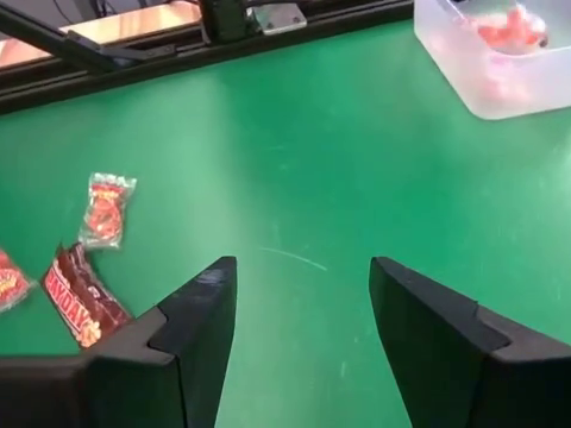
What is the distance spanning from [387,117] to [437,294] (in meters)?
0.301

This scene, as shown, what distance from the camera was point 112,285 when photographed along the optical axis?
275 millimetres

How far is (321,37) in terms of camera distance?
1.474ft

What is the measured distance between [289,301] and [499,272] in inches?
5.43

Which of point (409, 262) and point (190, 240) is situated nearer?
point (409, 262)

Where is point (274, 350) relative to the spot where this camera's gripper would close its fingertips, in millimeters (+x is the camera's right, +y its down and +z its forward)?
(-15, 65, 128)

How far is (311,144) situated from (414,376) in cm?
27.9

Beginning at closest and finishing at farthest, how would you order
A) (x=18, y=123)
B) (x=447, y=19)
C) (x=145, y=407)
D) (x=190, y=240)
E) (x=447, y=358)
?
1. (x=145, y=407)
2. (x=447, y=358)
3. (x=190, y=240)
4. (x=447, y=19)
5. (x=18, y=123)

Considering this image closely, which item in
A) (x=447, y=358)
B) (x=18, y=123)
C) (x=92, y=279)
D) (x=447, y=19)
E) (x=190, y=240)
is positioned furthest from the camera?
(x=18, y=123)

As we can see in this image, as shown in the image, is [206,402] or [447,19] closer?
[206,402]

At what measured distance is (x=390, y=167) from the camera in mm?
319

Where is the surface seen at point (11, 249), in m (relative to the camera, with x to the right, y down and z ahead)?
(-0.219, 0.028, 0.303)

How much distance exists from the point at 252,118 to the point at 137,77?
0.161 metres

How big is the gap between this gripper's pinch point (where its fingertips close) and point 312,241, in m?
0.173

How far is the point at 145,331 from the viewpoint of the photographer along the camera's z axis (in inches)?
2.51

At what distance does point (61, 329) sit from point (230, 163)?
0.591 ft

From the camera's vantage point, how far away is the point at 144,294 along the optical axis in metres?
0.269

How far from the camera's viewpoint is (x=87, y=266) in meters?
0.269

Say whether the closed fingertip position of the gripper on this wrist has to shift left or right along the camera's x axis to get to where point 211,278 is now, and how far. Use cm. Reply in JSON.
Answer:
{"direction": "left", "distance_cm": 2.5}

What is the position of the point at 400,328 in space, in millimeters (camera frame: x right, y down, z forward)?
(26, 26, 89)

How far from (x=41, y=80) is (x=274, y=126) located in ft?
0.961

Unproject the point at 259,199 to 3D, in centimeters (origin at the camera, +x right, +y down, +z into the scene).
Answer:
(-2.1, -1.2, 31.1)

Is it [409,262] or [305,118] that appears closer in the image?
[409,262]

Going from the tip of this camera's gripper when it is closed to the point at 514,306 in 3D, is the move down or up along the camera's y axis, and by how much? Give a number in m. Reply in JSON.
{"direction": "down", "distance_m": 0.038}

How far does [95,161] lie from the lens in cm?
35.9

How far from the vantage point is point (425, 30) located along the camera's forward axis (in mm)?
402

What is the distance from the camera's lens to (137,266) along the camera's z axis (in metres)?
0.283
